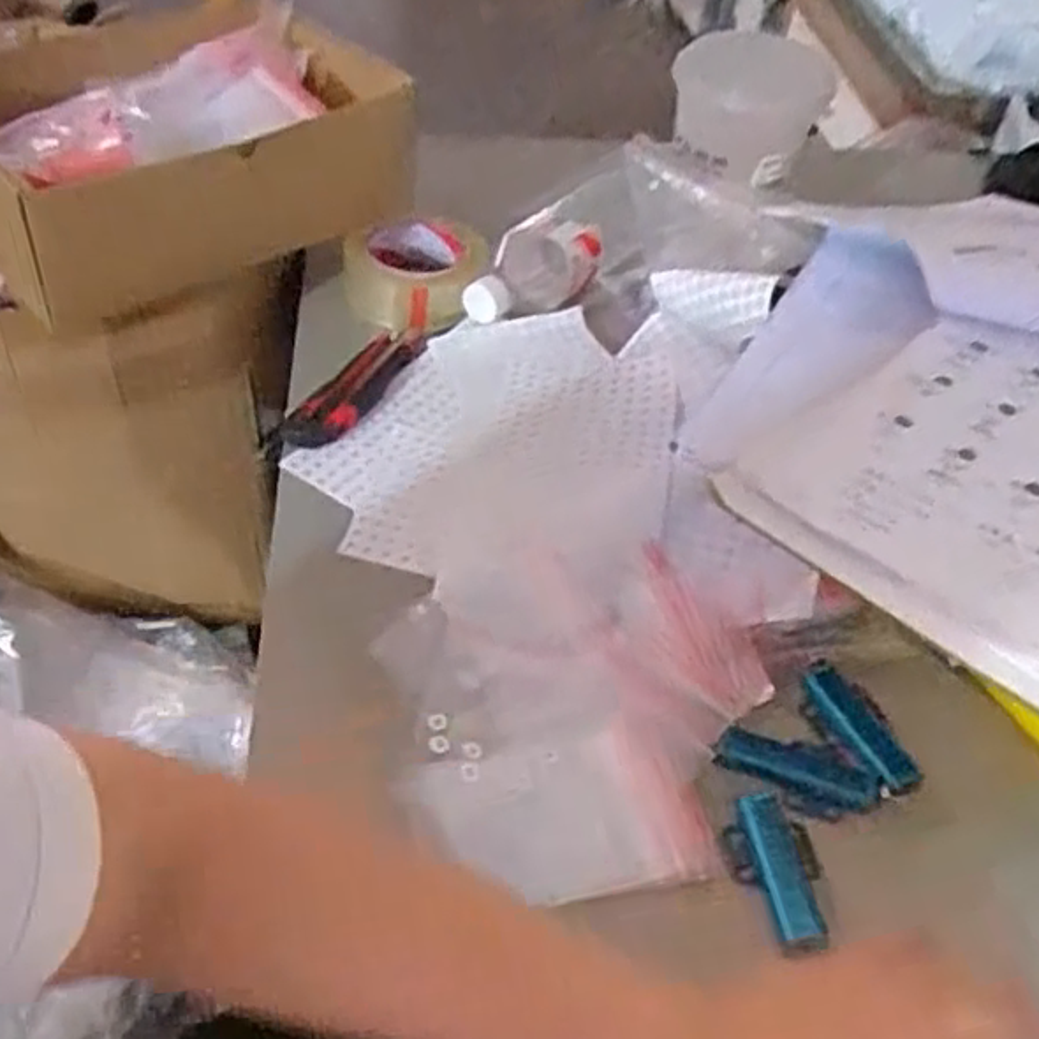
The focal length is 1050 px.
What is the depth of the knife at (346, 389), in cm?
74.3
